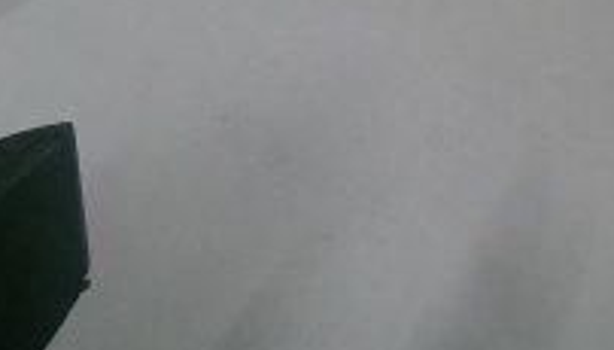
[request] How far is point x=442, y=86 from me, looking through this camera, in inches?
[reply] That's 7 in.
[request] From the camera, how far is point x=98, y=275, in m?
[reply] 0.14 m.
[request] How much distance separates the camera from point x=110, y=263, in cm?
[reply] Roughly 14 cm.
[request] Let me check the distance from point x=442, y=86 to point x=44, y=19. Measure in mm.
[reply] About 109 mm apart.
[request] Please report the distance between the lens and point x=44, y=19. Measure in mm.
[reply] 176 mm.
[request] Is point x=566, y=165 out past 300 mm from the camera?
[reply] no
